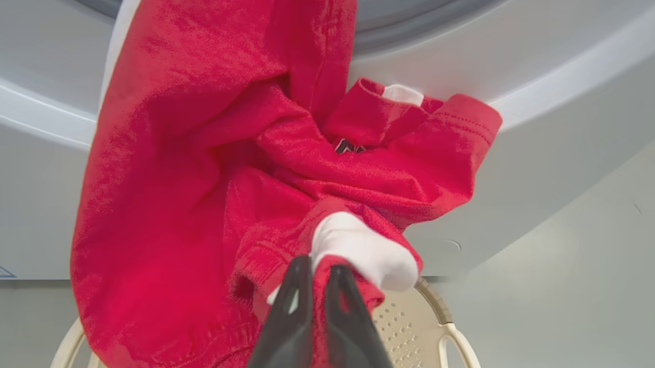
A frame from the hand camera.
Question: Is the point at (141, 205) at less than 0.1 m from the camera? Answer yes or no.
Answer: No.

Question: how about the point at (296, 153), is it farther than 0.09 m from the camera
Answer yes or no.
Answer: Yes.

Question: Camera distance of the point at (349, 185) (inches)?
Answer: ~6.9 in.

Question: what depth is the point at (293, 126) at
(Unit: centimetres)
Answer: ~16.6 cm.

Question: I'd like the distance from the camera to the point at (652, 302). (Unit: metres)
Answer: ~0.544 m.

